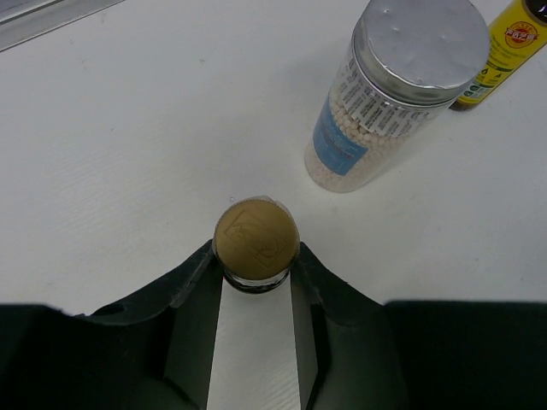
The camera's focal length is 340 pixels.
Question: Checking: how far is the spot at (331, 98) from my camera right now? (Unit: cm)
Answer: Depth: 18.8 centimeters.

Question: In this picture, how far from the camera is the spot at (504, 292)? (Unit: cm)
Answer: Estimated at 26.5 centimeters.

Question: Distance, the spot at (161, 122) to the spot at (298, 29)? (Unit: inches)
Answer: About 6.1 inches, straight-line.

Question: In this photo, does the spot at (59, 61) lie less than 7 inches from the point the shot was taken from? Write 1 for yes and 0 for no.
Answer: 0

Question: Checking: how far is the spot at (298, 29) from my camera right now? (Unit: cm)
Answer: The spot at (298, 29) sits about 31.0 centimeters away.

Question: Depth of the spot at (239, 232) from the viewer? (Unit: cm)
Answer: Depth: 11.5 centimeters.

